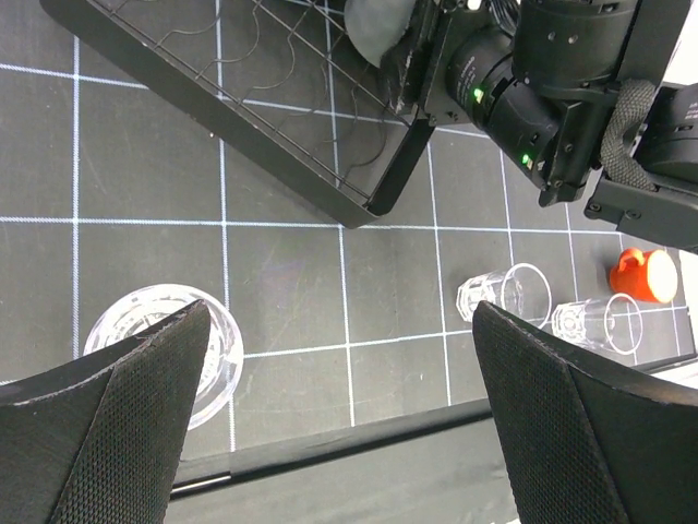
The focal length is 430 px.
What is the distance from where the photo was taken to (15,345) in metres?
0.279

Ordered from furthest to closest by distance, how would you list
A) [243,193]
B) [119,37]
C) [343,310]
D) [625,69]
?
[343,310], [243,193], [119,37], [625,69]

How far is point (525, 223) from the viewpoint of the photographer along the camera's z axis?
0.499 metres

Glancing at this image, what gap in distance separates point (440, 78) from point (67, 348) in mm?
317

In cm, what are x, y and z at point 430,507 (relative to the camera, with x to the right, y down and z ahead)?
(7.5, 22.6, 39.5)

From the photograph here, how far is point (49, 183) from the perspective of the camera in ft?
0.976

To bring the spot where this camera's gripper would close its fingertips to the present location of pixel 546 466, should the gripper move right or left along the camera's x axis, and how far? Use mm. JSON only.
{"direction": "right", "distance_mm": 49}

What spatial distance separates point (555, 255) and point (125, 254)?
1.510 ft

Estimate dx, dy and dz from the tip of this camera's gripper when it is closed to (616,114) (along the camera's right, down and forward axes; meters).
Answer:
(0.131, -0.090, 0.054)

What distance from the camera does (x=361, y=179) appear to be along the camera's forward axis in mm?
409

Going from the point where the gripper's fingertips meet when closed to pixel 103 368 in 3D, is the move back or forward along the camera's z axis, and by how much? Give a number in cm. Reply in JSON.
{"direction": "back", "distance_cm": 5.8}

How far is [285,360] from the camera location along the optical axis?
0.356m

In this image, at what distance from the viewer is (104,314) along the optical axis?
0.969 ft

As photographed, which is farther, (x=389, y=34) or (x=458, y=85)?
(x=389, y=34)

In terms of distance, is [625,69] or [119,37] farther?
[119,37]

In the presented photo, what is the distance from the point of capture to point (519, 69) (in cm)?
21.8

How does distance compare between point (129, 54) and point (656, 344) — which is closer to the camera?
point (129, 54)

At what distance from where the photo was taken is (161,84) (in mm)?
307

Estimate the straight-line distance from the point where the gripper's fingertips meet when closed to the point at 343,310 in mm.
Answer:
236

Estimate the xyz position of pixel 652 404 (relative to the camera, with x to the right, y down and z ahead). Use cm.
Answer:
(4.7, 2.2, 6.6)

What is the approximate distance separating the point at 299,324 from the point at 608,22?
28.6cm

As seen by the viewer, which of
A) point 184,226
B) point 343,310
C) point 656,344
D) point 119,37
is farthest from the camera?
point 656,344

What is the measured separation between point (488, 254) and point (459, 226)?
48 mm

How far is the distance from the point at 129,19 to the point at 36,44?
0.069 meters

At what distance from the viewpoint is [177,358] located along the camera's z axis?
0.121 metres

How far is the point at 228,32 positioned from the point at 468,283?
0.325m

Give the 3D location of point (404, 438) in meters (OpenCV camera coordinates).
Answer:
(0.050, 0.162, 0.397)
